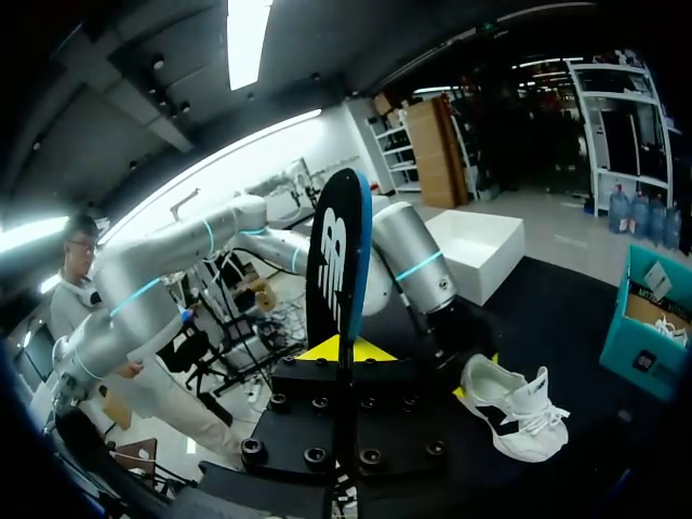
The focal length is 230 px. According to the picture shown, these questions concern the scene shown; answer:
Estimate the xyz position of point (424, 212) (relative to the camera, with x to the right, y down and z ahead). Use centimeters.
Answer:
(128.7, -71.9, 366.8)

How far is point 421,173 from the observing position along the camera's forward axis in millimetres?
3621

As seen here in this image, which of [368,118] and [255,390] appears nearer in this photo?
[255,390]

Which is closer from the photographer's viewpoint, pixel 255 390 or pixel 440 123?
pixel 255 390

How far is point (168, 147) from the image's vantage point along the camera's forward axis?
129.49 inches

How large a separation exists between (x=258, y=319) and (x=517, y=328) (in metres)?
2.299

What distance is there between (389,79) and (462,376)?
16.792 feet

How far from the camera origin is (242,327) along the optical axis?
68.01 inches

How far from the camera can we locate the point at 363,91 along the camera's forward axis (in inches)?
169.81

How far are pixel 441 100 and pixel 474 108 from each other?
1.797 feet

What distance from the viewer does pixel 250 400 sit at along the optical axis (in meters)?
1.452

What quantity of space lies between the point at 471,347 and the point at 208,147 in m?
5.125

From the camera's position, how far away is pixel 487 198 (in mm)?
3024

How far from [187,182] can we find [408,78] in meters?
5.119

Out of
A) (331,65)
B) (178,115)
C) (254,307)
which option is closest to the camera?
(254,307)

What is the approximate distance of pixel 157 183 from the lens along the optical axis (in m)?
3.397

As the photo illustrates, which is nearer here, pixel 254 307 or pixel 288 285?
pixel 254 307

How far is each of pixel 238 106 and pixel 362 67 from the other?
273.2cm

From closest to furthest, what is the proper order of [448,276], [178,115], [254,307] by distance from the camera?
[448,276] < [254,307] < [178,115]

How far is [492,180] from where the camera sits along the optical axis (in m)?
3.109

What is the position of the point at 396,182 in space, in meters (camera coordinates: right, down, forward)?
(1.175, -1.775, 5.301)

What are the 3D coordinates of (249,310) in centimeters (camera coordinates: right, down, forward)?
(-102.9, 58.1, 219.0)

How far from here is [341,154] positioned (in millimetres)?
4758
